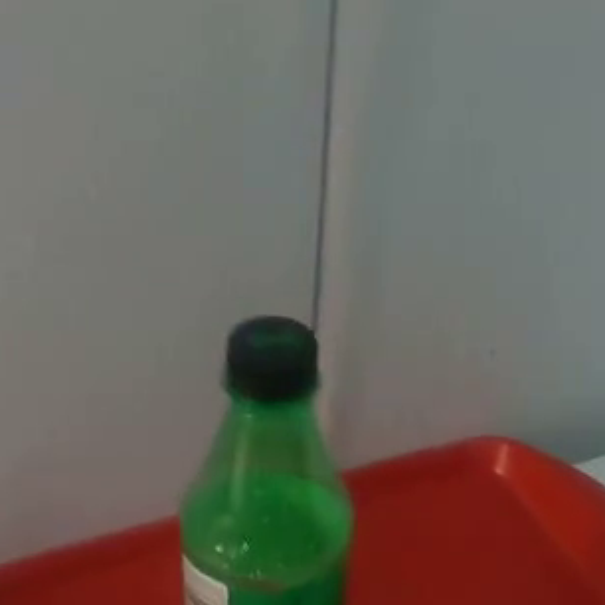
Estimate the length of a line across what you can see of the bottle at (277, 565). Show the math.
True size ≈ 5.6 cm
Endpoints: (182, 565), (345, 565)
Size in pixels = 345 - 182 = 163 px
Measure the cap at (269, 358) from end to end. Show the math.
True size ≈ 2.8 cm
Endpoints: (228, 358), (317, 358)
Size in pixels = 317 - 228 = 89 px
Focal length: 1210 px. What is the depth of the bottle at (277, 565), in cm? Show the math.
Distance from the camera = focal length * true size / size in pixels = 1210 * 5.6 / 163 = 41.6 cm
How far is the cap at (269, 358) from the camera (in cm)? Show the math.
Distance from the camera = focal length * true size / size in pixels = 1210 * 2.8 / 89 = 38.1 cm
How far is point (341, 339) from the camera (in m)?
0.611
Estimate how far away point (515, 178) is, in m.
0.603
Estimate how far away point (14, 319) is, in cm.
50.9
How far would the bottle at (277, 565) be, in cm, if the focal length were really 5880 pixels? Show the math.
Distance from the camera = focal length * true size / size in pixels = 5880 * 5.6 / 163 = 202.0 cm
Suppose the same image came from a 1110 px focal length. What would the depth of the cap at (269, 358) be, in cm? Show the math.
Distance from the camera = focal length * true size / size in pixels = 1110 * 2.8 / 89 = 34.9 cm
